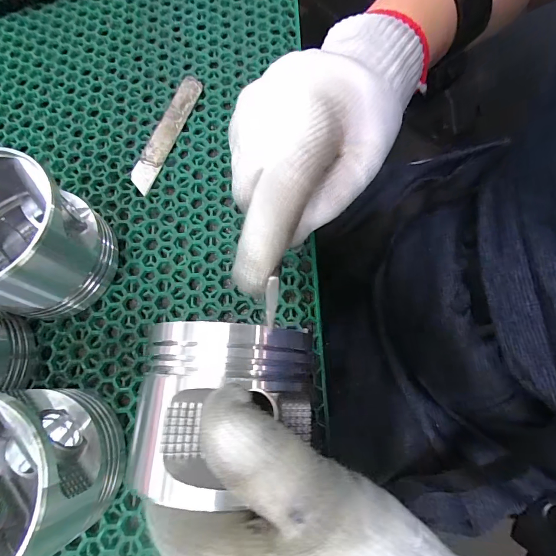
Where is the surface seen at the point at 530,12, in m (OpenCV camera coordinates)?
(0.180, -0.189, 0.235)

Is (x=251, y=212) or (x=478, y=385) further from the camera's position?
(x=478, y=385)

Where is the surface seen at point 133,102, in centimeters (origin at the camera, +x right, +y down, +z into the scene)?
(-11.4, -13.8, 26.0)

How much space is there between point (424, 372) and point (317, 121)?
10.56 inches

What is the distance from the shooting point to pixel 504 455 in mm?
297

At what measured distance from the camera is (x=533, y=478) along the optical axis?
29.0 cm

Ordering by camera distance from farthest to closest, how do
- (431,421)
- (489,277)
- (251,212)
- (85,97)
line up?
1. (431,421)
2. (85,97)
3. (489,277)
4. (251,212)

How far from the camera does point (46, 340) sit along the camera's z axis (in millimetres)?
211

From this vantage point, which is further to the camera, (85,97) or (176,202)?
(85,97)

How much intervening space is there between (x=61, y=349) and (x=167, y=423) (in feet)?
0.422

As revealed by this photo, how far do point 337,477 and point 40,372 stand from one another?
0.637 ft

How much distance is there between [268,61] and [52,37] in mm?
185

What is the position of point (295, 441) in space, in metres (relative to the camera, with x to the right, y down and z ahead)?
(0.006, 0.059, 0.118)

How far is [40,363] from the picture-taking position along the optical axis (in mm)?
208

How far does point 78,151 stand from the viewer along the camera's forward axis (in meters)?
0.249

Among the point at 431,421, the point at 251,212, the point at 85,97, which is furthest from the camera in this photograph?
the point at 431,421

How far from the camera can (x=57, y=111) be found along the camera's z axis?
0.849 feet

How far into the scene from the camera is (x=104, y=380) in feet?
0.665

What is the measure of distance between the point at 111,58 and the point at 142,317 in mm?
220

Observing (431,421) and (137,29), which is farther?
(431,421)

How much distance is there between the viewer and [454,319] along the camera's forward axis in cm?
27.1

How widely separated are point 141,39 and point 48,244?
0.205 metres

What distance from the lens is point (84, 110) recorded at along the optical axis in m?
0.258
